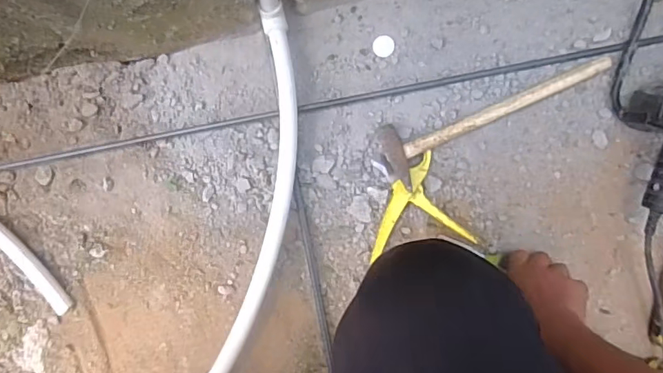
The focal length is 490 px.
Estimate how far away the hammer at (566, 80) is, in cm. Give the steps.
Opposite edges: (378, 140), (612, 65)
Physical size parallel to the image plane ≈ 34.0 cm
Size in the image = √((612 - 378)² + (140 - 65)²) = 246 px
Depth = focal length · physical size / size in the image = 490 · 34.0 / 246 = 67.7 cm
